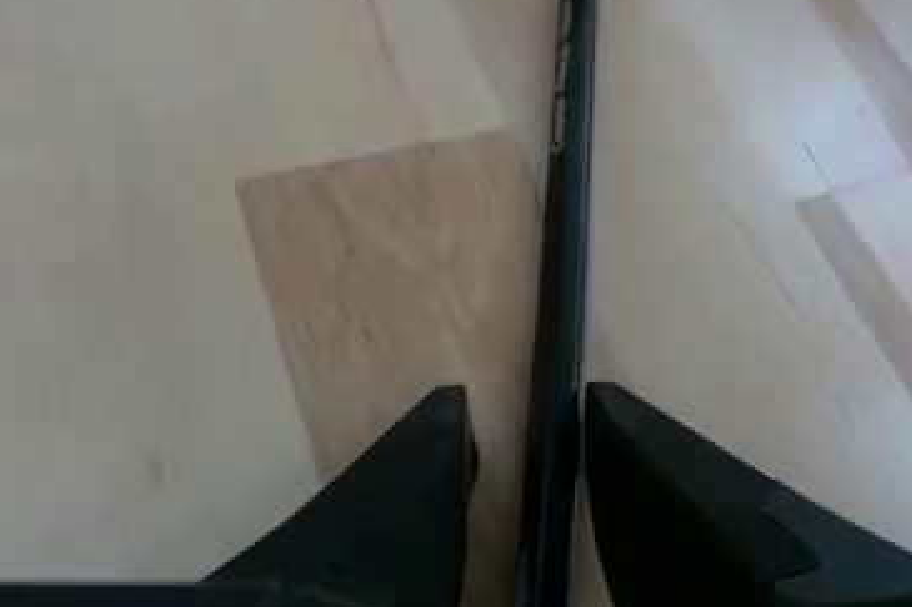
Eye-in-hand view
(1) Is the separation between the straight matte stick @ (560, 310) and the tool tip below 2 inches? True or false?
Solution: true
